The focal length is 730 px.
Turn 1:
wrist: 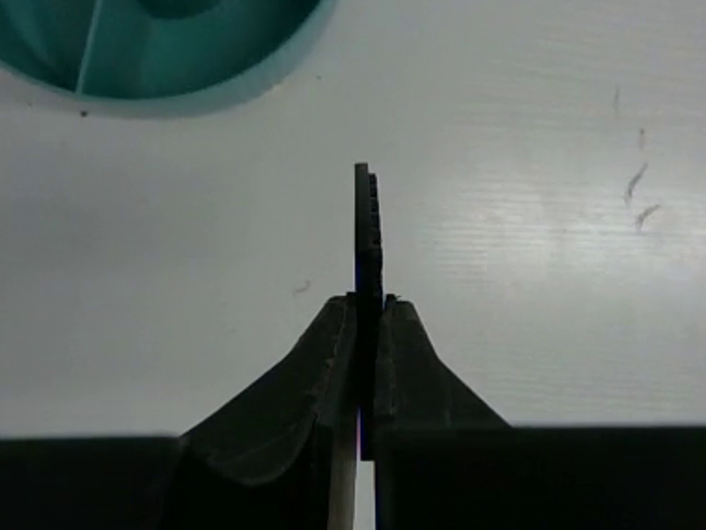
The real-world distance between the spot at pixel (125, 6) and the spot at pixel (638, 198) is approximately 24.3 centimetres.
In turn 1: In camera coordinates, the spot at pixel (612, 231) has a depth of 34.5 centimetres.
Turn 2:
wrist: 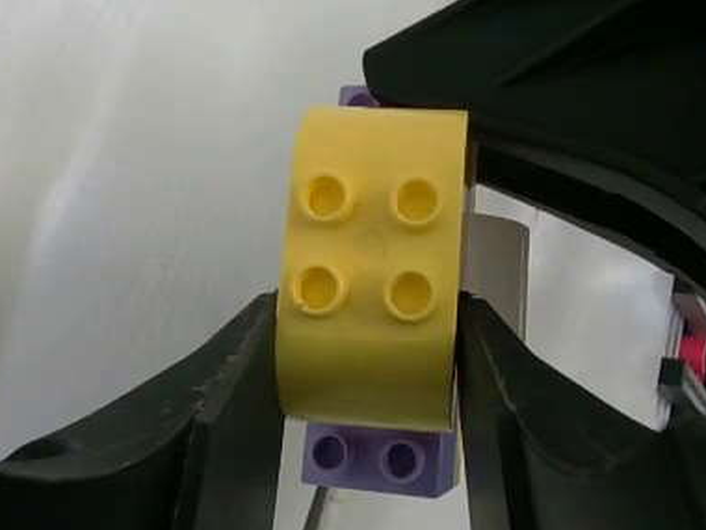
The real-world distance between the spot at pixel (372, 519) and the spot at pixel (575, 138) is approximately 27.1 centimetres.
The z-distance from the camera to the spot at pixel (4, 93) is 21.1 centimetres.
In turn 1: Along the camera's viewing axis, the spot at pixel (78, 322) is 33.5 centimetres out.
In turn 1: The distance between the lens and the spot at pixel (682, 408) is 35.6 centimetres.
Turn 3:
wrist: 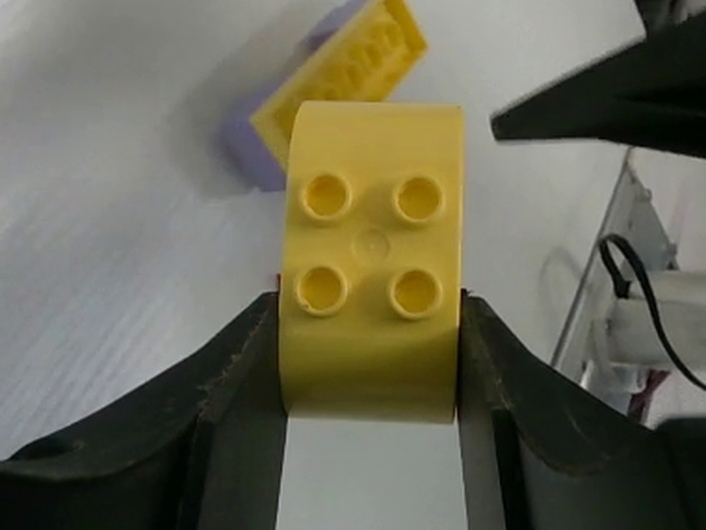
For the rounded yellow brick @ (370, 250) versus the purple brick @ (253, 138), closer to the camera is the rounded yellow brick.
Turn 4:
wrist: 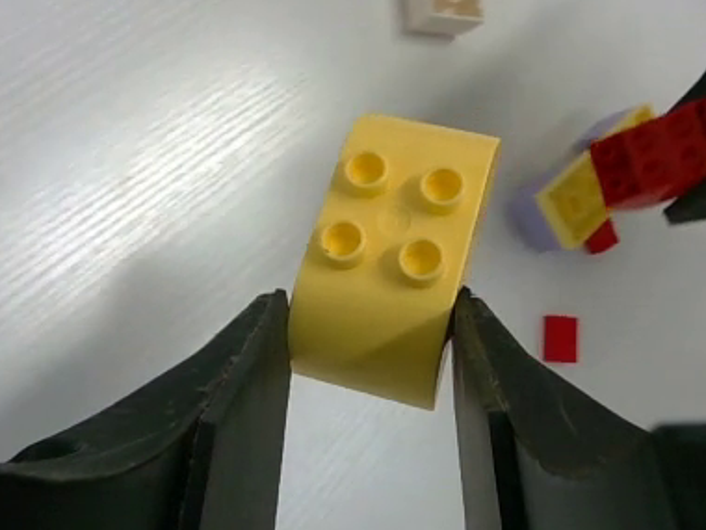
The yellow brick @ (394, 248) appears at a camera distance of 14.0 centimetres.
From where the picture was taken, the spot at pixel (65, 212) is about 27.3 centimetres away.
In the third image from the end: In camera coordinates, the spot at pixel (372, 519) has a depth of 36.4 centimetres.
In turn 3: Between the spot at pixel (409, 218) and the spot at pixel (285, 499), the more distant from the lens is the spot at pixel (285, 499).
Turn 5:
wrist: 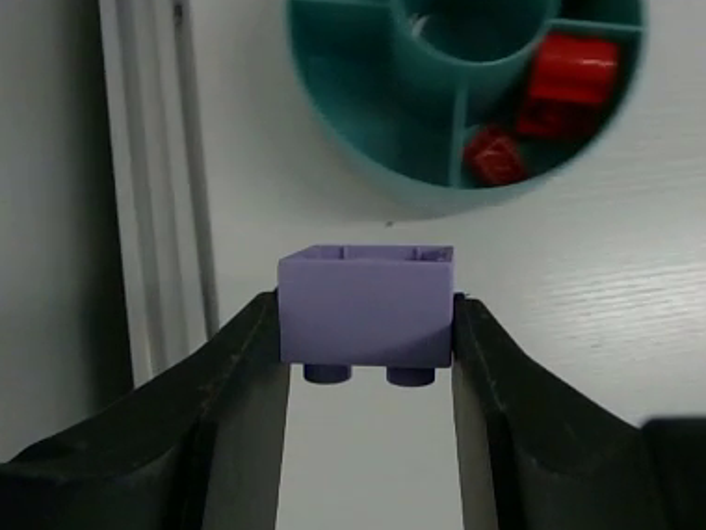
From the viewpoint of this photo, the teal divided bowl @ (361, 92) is 35.1 centimetres away.
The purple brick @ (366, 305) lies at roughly 13.5 centimetres from the camera.
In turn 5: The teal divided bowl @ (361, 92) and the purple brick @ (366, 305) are 23.4 centimetres apart.
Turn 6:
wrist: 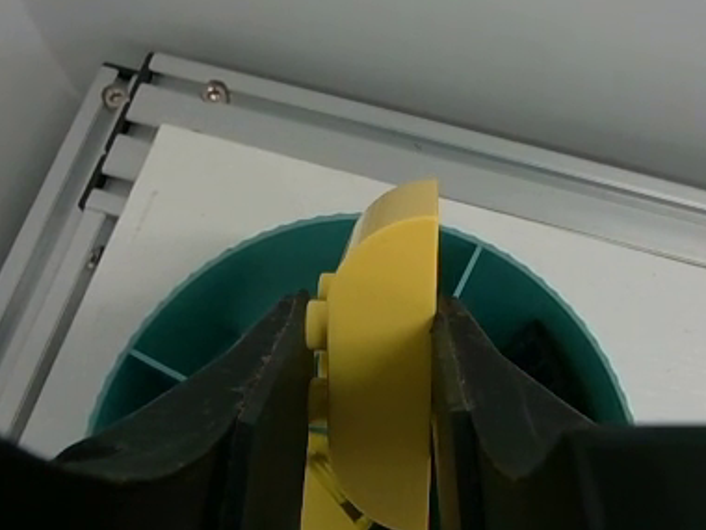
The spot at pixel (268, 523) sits 10.3 centimetres from the camera.
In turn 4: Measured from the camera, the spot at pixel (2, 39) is 26.7 centimetres away.
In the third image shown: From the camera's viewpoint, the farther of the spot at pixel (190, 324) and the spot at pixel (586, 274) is the spot at pixel (586, 274).
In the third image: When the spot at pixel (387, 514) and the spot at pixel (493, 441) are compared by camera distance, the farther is the spot at pixel (387, 514).
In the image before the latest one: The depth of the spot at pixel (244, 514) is 10.3 centimetres.
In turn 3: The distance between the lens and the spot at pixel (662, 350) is 45.0 centimetres.
